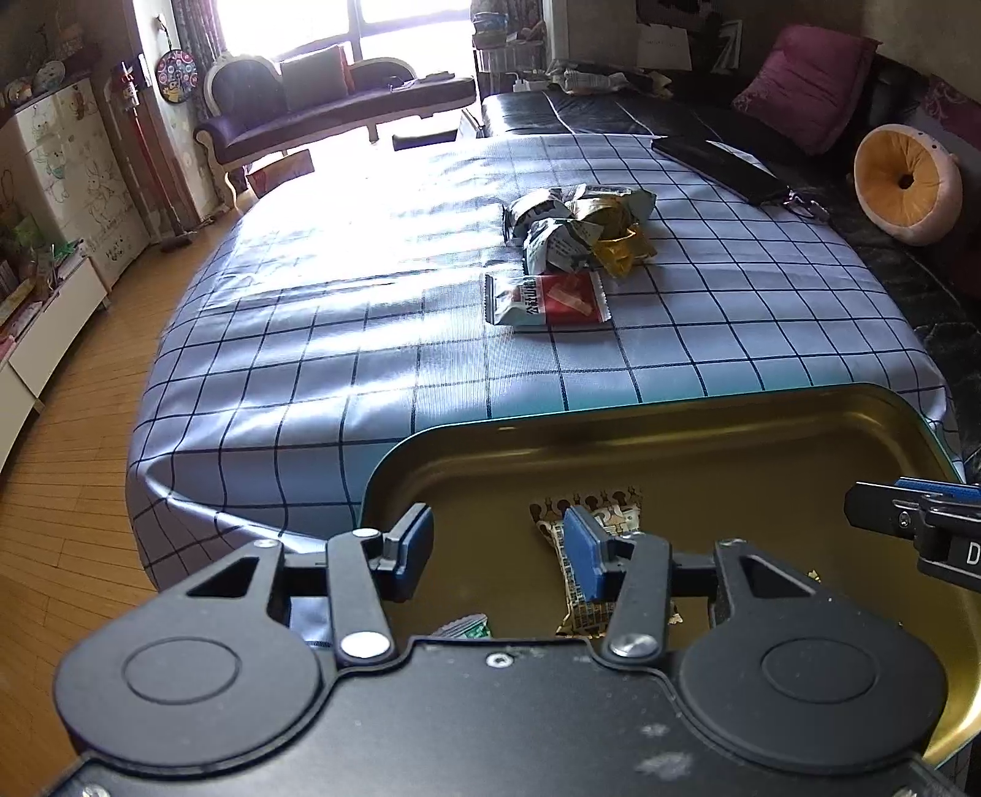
Input: Where along the depth axis is the red-and-white snack packet at (539, 300), counting from the camera in metres? Round it. Leave out the unit.
Output: 0.29
Input: Can u tell how long the red-and-white snack packet at (539, 300) is
Report lengths in metres. Round it. Leave out the unit.
Output: 0.08
